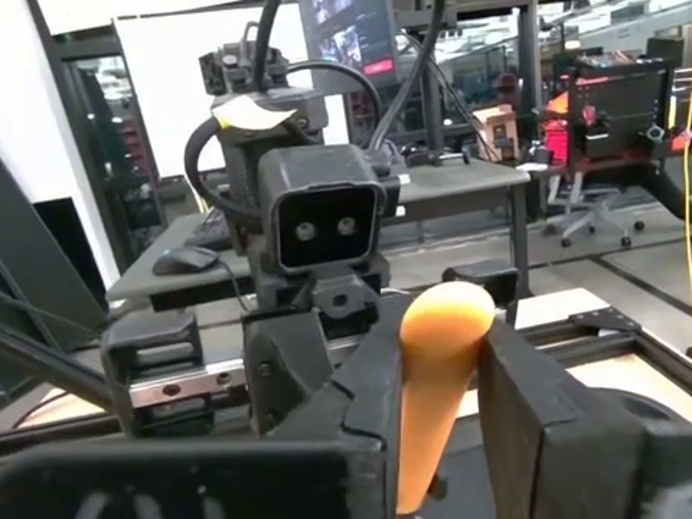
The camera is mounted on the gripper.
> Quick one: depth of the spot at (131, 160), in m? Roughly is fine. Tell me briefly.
Roughly 3.3 m.
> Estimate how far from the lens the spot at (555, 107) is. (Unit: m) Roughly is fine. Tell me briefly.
Depth: 2.2 m.
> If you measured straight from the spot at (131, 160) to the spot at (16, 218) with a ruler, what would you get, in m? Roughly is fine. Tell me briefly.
I'd say 0.8 m.
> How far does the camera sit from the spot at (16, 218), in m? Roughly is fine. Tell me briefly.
Close to 2.7 m.
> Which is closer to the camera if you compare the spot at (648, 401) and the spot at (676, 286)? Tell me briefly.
The spot at (648, 401) is closer to the camera.
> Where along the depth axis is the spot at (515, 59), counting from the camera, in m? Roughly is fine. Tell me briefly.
Looks like 3.2 m.
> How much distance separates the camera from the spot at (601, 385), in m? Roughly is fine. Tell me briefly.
0.5 m or so.
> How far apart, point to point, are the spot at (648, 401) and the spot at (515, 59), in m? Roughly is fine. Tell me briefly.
Close to 3.4 m.
